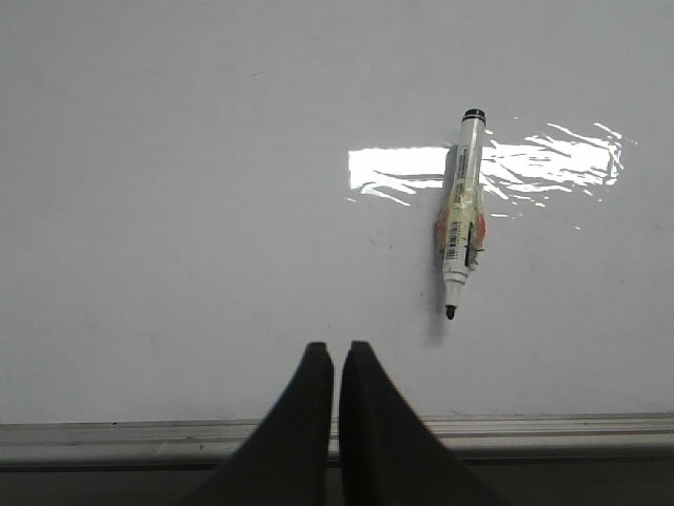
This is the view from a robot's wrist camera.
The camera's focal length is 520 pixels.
[INFO] camera-to-spot at pixel [254, 192] distance: 34 cm
[INFO] point-to-point distance the spot at pixel [53, 346]–the spot at pixel [527, 342]: 27 cm
[INFO] distance camera to the spot at pixel [53, 346]: 30 cm
[INFO] d(the spot at pixel [489, 284], the spot at pixel [254, 192]): 16 cm
[INFO] the spot at pixel [348, 67] z distance from camera: 38 cm
[INFO] the spot at pixel [410, 76]/the spot at pixel [527, 342] closer to camera: the spot at pixel [527, 342]
